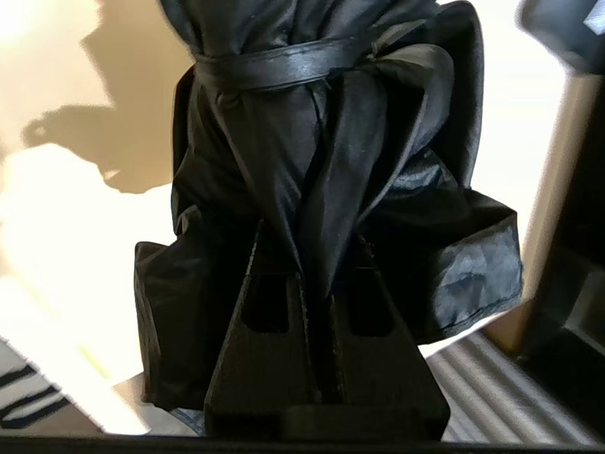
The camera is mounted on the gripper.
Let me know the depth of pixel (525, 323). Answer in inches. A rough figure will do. About 28 in from the camera.
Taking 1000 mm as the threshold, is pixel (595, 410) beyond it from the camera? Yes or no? no
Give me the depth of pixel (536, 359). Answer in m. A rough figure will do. I'd say 0.78 m.
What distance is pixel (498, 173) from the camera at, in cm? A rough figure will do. I'd say 39 cm.
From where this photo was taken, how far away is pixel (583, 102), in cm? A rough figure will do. I'd say 38 cm.
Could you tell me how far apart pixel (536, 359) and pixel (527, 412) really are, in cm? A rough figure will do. roughly 11 cm
